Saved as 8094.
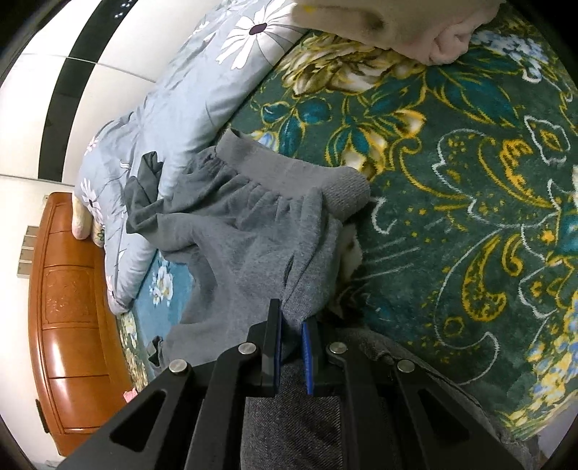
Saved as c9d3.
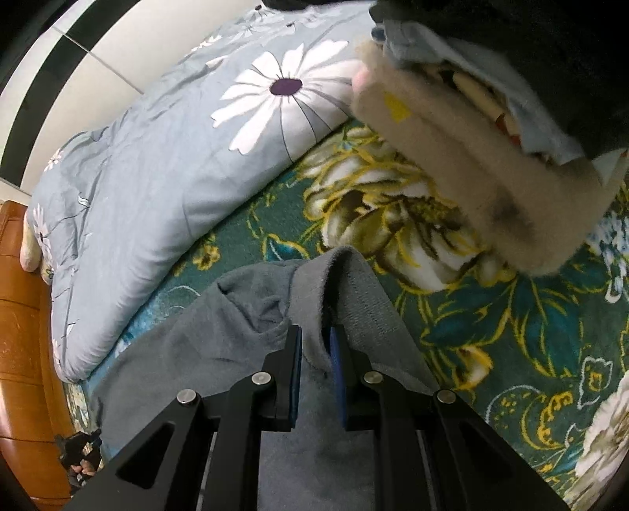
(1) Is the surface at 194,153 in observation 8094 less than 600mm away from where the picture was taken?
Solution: Yep.
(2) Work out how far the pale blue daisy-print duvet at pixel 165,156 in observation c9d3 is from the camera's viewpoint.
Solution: It's about 295mm away.
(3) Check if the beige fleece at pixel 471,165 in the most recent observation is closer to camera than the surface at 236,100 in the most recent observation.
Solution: Yep.
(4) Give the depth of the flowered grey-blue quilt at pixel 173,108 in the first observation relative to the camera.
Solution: 434mm, roughly.
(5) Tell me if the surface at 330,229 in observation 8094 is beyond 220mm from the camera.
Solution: Nope.
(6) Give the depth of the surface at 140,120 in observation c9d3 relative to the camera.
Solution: 499mm, roughly.
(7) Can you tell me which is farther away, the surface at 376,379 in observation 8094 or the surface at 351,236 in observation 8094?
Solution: The surface at 351,236 in observation 8094.
